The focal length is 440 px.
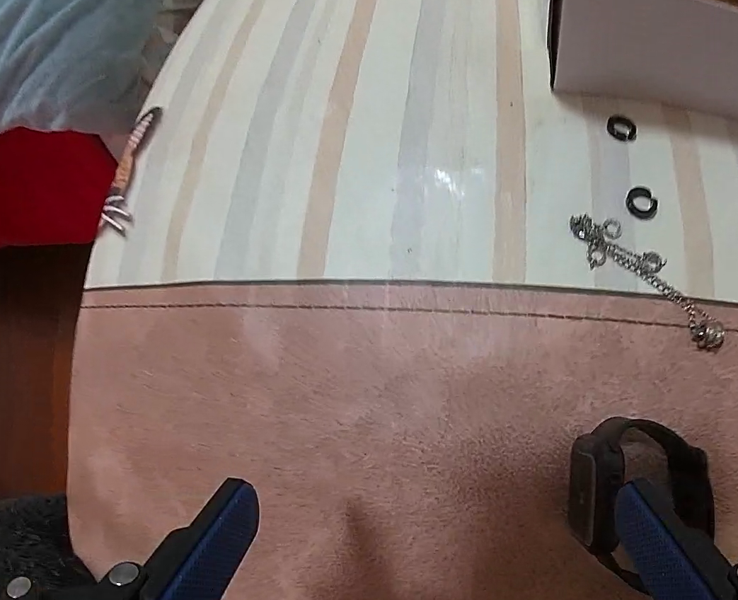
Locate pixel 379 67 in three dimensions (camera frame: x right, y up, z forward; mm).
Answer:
(1, 121, 203)

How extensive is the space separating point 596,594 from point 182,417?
7.83 inches

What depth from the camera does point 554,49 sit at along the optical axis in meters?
0.147

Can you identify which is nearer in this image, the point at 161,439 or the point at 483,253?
the point at 483,253

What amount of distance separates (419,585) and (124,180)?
28.3cm

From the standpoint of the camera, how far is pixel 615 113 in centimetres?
16.1

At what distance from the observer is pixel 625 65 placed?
13.9cm

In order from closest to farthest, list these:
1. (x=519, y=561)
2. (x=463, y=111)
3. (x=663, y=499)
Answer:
(x=663, y=499) < (x=519, y=561) < (x=463, y=111)

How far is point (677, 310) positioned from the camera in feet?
0.448

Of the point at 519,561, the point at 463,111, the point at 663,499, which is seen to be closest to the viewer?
the point at 663,499

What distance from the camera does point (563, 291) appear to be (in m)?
0.152

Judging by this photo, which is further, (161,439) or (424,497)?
(161,439)

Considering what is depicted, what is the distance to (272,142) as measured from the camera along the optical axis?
0.210 meters

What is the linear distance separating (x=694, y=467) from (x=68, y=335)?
1137 millimetres

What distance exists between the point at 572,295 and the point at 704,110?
0.121 m

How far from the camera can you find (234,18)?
10.12 inches

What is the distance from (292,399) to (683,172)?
195mm

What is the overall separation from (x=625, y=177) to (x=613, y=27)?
0.064 m

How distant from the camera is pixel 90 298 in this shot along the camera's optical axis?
0.233 meters

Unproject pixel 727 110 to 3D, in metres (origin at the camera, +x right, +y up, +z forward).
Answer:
(0.161, 0.098, 0.138)

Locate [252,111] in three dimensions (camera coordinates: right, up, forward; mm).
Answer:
(-67, 106, 222)

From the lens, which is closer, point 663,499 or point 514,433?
point 663,499

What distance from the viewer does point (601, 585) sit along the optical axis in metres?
0.121
